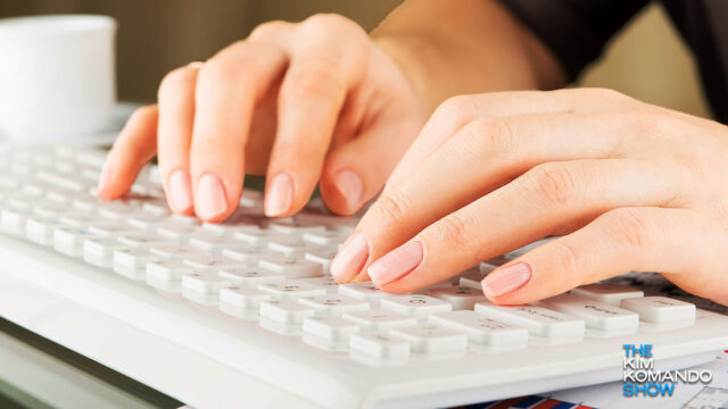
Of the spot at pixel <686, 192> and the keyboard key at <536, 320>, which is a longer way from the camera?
The spot at pixel <686, 192>.

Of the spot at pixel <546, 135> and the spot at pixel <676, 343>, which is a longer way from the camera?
The spot at pixel <546, 135>.

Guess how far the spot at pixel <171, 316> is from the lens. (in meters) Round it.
About 0.27 metres.

